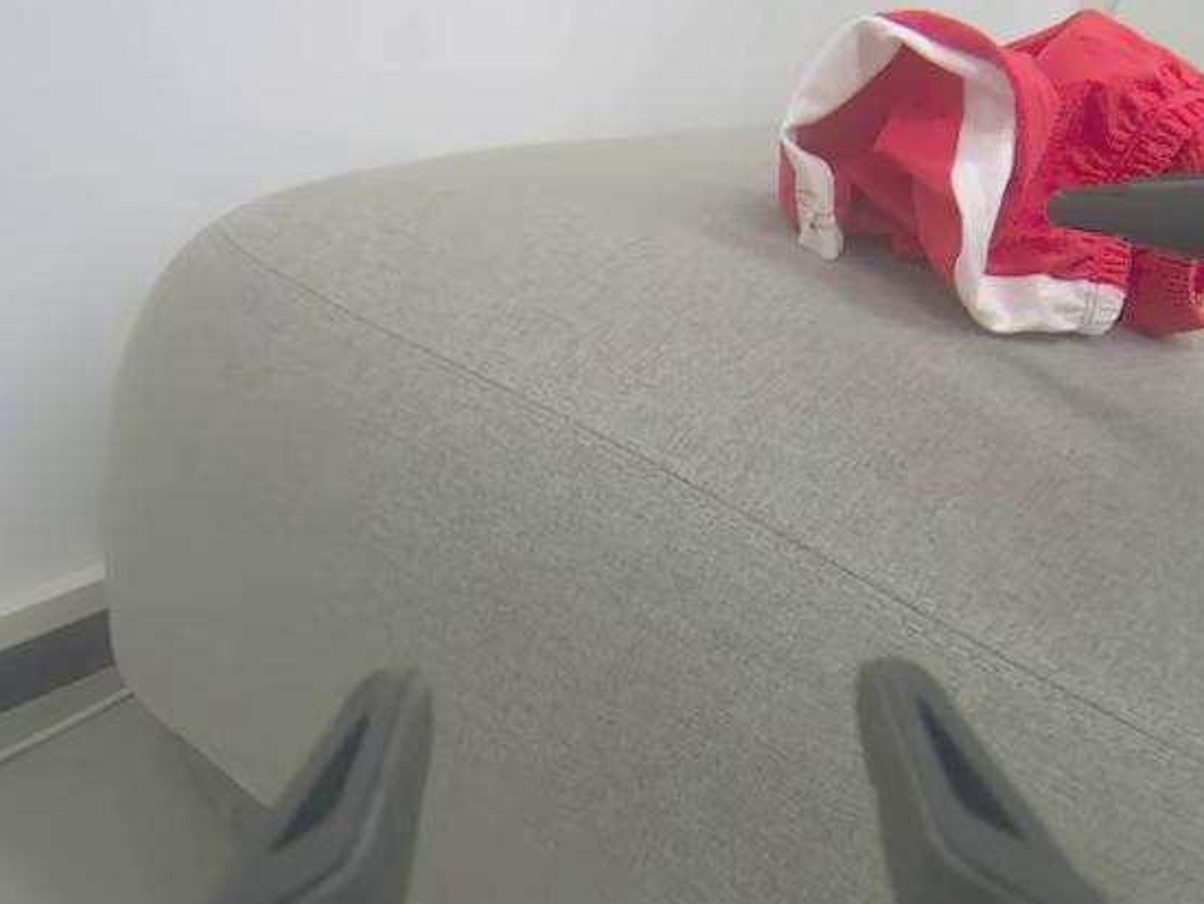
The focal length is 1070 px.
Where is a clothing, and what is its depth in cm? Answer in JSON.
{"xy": [951, 123], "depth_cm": 37.2}
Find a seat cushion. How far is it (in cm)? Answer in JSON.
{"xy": [570, 452], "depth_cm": 33.3}
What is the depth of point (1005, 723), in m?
0.28
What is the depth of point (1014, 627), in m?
0.29
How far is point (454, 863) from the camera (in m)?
0.39
